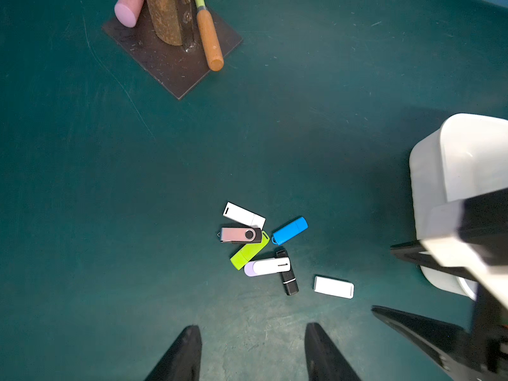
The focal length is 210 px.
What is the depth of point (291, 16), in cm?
35.5
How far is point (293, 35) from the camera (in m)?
0.350
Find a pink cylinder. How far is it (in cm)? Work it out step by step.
Pixel: (128, 11)
Edges: (115, 13), (139, 13)
Size in the image = 139 - 115 = 24 px
True size: about 2.9 cm
Depth = focal length * true size / size in the image = 210 * 2.9 / 24 = 25.4 cm
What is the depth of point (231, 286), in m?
0.276
